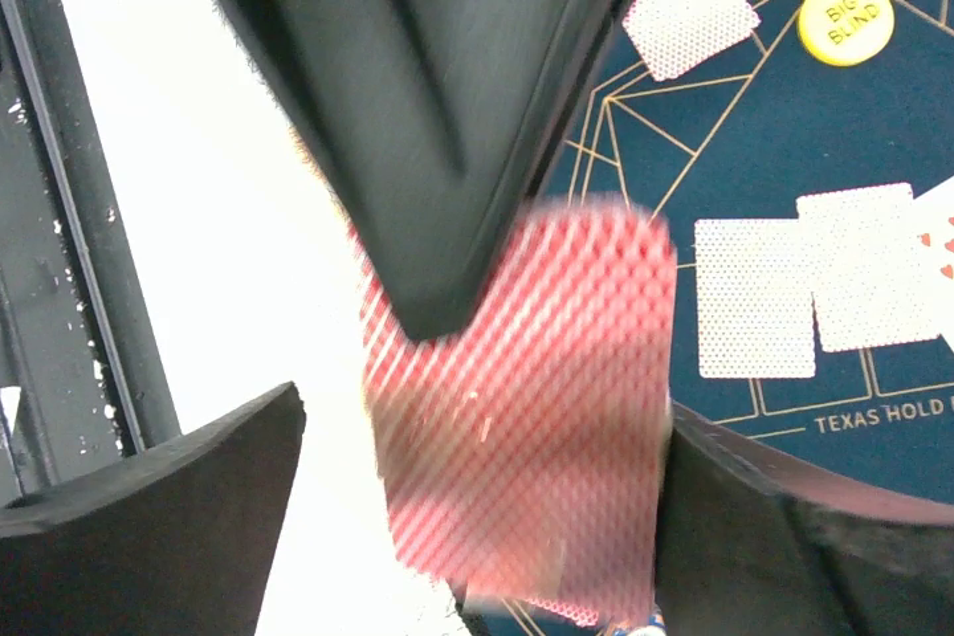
From the end effector fingertips to the yellow disc it is 13.1 inches.
In the pointing direction, the distance still to close between the jaws and the card at (x=754, y=264) is 5.8 inches.
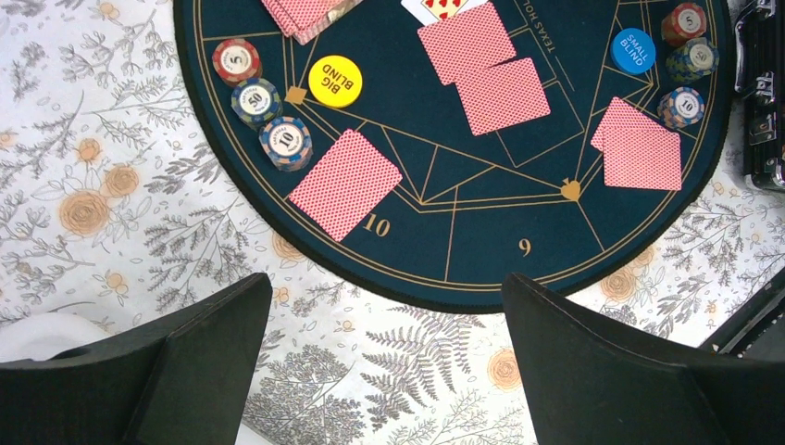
From the end effector fingertips to the card at (x=353, y=178) it is 9.3 inches.
In the pointing direction, the distance still to close between the jaws and the blue disc at (x=633, y=51) is 13.1 inches.
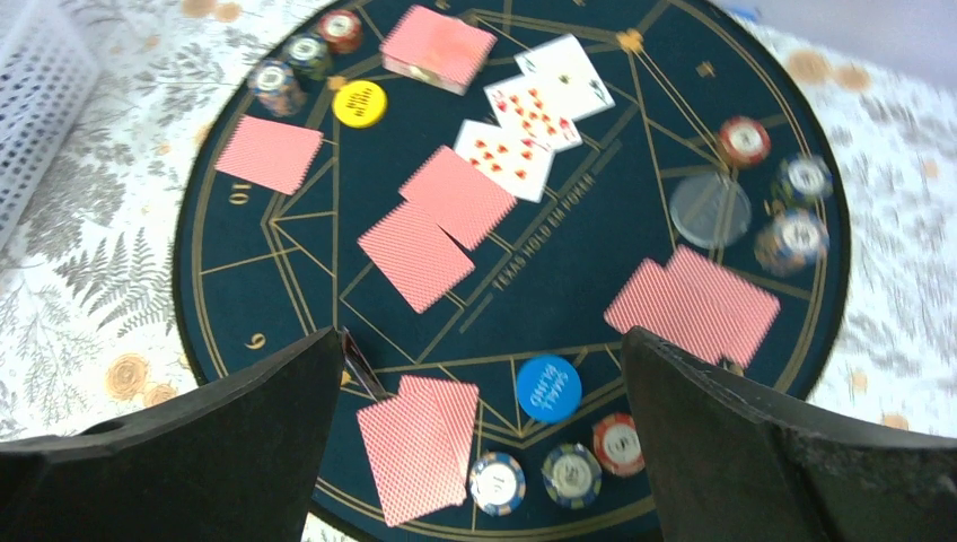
From the end effector fingertips to the blue disc at (x=546, y=383) it is 9.6 inches.
In the pointing direction, the distance still to close between the jaws and the card at (x=523, y=102) is 13.5 inches.
